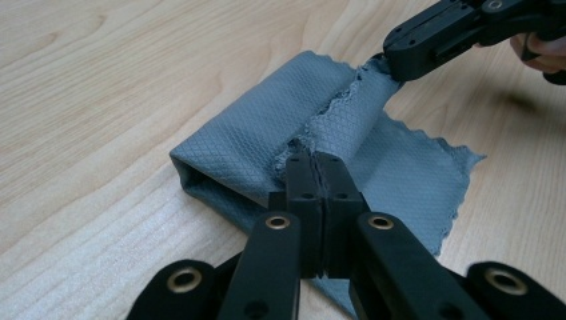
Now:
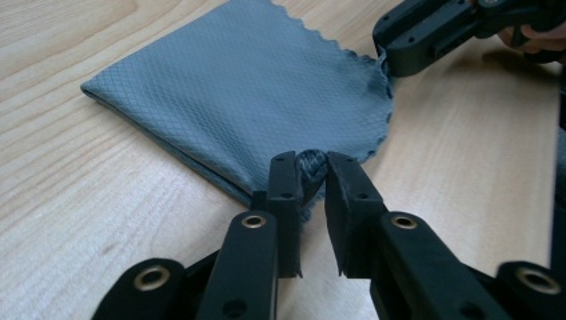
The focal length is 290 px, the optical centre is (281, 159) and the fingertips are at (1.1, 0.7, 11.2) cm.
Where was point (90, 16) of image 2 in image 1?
[182, 100]
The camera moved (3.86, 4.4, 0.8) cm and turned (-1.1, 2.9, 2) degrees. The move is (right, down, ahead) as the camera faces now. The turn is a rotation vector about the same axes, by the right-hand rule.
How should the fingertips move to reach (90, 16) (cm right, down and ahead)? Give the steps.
Match in image 1: (182, 100)
Lens distortion: small
Without the rotation = (182, 100) rotated by (1.1, -2.9, -2) degrees = (163, 97)
Parallax in y = 97 - 16 = 81 px
Pixels from centre = 97 - 159 = -62 px
Depth = (focal length * move down - pixels from centre * move ahead) / parallax = (290 * 4.4 - (-62) * 0.8) / 81 = (1276 - (-49.6)) / 81 = 1325.6 / 81 = 16.4 cm
Right of the camera ~ -11.0 cm
Down from the camera ~ -8.2 cm
From the fingertips = (right, down, depth) - fingertips = (-11.0, -8.2, 16.4) - (1.1, 0.7, 11.2) = (-12.1, -8.9, 5.2) cm
Between the fingers? no
